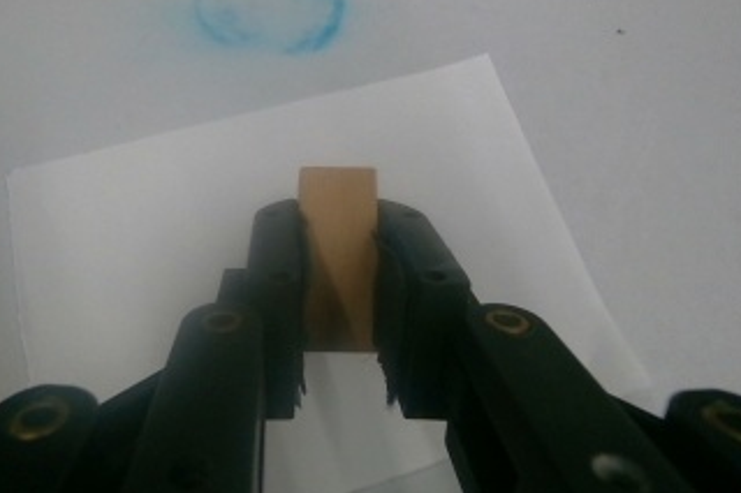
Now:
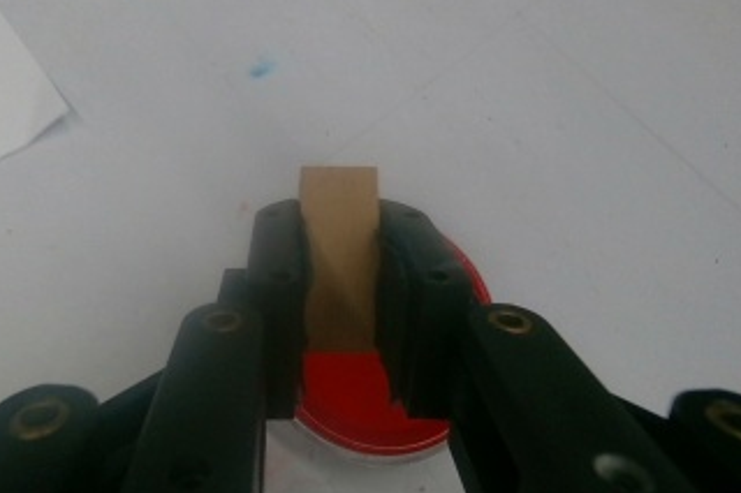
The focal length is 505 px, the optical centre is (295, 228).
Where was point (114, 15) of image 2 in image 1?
[690, 240]
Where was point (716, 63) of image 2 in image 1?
out of view
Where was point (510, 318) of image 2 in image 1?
on the gripper
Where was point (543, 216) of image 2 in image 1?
out of view
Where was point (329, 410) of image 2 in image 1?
out of view
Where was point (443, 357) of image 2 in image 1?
on the gripper
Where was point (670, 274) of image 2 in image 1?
out of view
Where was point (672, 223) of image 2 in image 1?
out of view
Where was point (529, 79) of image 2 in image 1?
out of view
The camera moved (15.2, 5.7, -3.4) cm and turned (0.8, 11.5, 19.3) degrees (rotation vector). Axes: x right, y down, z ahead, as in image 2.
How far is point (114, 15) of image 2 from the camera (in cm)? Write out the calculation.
Same point in image 1: (690, 240)
Lens distortion: small
With the camera's turn undone = (690, 240) rotated by (-0.8, -11.5, -19.3) degrees = (534, 145)
Parallax in x = 534 - 114 = 420 px
Pixels from centre = 534 - 295 = 239 px
Depth = (focal length * move right - pixels from centre * move ahead) / parallax = (505 * 15.2 - 239 * (-3.4)) / 420 = (7676 - (-812.6)) / 420 = 8488.6 / 420 = 20.2 cm
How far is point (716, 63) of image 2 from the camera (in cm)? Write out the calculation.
Same point in image 1: out of view, so can't triangulate
Depth ≈ 24.0 cm
